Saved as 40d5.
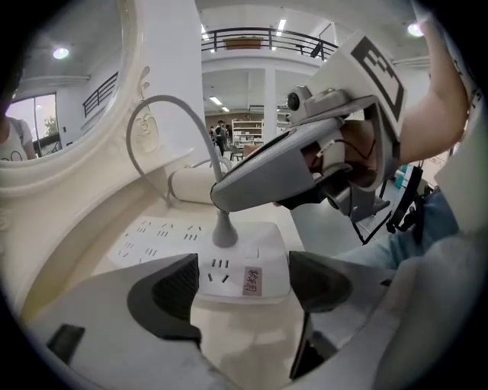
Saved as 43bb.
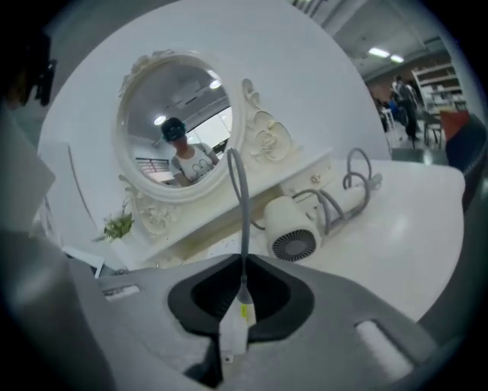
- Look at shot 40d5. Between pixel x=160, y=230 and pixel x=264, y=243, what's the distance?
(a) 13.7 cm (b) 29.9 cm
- (a)
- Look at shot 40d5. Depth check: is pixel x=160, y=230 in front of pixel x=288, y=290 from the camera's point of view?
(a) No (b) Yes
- (a)
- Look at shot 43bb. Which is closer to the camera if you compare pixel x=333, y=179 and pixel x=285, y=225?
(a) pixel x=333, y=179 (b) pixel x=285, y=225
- (b)
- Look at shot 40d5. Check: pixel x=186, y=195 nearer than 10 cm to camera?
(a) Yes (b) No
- (b)
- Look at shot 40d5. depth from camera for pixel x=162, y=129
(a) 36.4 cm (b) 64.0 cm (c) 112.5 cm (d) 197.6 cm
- (a)
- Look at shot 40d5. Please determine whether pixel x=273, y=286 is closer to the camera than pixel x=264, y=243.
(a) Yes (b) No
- (a)
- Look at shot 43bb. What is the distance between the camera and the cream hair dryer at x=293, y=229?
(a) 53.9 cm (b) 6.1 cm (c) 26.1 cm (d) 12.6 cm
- (d)
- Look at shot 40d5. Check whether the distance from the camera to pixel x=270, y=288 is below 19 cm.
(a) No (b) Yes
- (b)
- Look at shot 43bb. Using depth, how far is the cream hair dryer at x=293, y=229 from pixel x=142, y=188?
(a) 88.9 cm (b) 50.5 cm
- (b)
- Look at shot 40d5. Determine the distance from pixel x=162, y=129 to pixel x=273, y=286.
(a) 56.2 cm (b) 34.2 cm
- (a)
